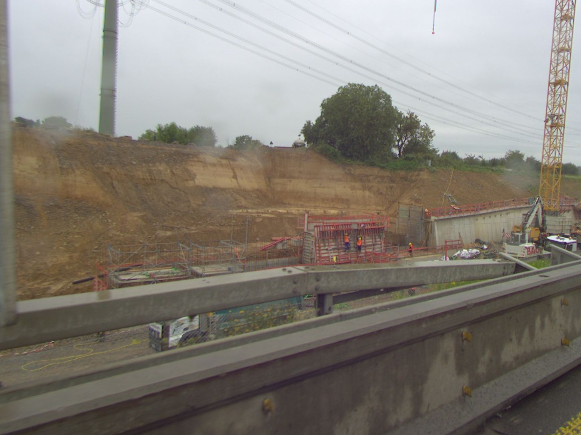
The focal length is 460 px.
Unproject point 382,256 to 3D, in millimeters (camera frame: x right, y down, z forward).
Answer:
(9051, 3685, 44828)

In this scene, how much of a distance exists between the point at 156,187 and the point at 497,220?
48.8 metres

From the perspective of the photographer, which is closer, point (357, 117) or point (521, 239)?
point (521, 239)

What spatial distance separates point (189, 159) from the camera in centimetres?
6694

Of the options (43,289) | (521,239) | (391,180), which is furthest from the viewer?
(391,180)

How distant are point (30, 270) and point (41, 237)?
13.5ft

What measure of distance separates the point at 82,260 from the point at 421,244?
129 feet

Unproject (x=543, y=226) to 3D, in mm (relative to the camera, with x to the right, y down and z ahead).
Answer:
(26385, 872, 46567)

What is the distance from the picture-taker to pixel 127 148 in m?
63.2

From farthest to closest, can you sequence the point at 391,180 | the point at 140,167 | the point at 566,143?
the point at 391,180
the point at 140,167
the point at 566,143

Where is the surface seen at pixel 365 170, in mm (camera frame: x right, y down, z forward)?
(12927, -7741, 77655)

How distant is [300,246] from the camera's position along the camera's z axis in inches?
1881

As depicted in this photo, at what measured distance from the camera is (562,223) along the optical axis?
5242 centimetres

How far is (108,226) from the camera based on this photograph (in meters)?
48.8

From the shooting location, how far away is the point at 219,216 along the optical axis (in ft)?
197

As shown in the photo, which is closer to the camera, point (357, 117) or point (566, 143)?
point (566, 143)

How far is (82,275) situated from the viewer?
41.5 metres

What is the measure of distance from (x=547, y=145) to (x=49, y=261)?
55539 millimetres

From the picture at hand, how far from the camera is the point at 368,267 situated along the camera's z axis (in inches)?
1657

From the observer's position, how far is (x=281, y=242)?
168ft

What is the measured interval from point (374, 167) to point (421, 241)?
21.5 meters

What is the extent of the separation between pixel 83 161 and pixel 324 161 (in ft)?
125

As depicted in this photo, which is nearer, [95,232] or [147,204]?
[95,232]
